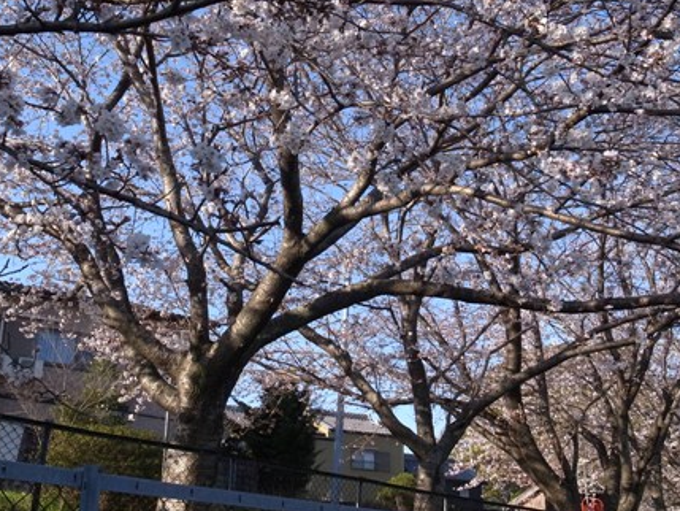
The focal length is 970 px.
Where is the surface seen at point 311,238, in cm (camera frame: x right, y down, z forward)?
(-27, -16, 938)

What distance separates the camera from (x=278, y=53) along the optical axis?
7277 millimetres

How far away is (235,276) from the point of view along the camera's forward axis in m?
11.3

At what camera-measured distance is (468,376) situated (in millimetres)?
16563

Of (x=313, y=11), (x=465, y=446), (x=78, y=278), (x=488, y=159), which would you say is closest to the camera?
(x=313, y=11)

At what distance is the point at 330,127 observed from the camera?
983 centimetres

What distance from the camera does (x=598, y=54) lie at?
7.08 m

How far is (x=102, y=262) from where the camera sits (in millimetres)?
10066

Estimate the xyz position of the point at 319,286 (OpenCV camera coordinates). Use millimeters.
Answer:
(-273, 410, 13102)

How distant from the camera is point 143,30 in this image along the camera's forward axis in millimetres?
5117

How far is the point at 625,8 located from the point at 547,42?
126 centimetres

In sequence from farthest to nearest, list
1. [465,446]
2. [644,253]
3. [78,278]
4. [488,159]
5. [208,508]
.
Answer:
1. [465,446]
2. [644,253]
3. [78,278]
4. [488,159]
5. [208,508]

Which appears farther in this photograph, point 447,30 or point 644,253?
point 644,253

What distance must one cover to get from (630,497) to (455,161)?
1084 cm

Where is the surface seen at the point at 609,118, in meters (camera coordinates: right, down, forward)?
(2.62, -1.33, 9.27)

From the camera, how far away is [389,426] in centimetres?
1469

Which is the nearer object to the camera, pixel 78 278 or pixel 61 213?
pixel 61 213

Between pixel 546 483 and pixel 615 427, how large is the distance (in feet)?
5.90

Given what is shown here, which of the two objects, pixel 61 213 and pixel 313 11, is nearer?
pixel 313 11

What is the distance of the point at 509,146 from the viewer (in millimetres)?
8652

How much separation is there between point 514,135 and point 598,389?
986 cm

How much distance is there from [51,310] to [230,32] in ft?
28.8

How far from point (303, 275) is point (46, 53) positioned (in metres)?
4.31
